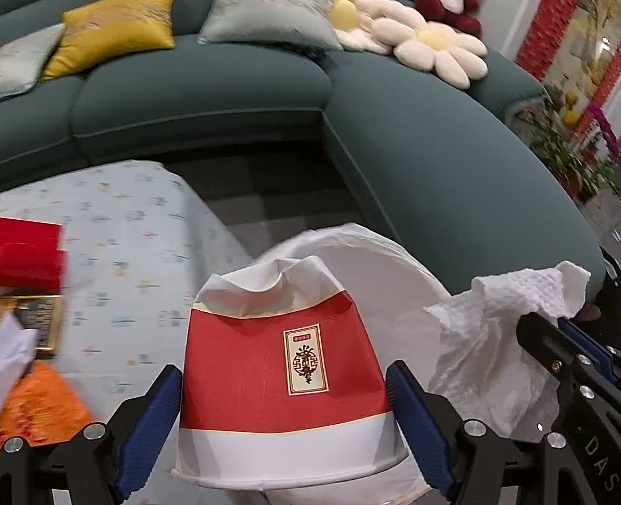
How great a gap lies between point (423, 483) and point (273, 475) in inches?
6.72

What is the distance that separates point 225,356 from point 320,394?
0.126ft

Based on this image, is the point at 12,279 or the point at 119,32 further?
the point at 119,32

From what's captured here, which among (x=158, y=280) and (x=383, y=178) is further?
(x=383, y=178)

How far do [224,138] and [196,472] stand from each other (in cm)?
83.4

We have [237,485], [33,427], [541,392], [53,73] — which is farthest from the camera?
[53,73]

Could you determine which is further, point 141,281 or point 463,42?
point 463,42

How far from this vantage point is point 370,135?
0.666 m

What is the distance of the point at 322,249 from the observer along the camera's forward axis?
298 mm

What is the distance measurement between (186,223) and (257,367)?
0.829 ft

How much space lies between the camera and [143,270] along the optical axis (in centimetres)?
26.8

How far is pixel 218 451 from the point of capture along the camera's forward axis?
0.086m

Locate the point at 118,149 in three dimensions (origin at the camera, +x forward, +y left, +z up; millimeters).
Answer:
(672, 485, 279)

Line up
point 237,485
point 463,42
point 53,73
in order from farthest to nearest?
point 463,42, point 53,73, point 237,485

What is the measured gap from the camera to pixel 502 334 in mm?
122

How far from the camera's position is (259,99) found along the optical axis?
739 mm

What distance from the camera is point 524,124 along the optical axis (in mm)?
1507

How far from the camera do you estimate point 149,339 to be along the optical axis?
0.230 m

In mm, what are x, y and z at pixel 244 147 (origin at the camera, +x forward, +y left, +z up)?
(1123, 242, 398)

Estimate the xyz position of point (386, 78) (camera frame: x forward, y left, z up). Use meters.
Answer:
(0.840, -0.240, 0.532)

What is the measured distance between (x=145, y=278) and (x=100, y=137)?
59.7 centimetres

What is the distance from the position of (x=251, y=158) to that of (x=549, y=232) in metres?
0.971

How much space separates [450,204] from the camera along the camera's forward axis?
1.746 ft
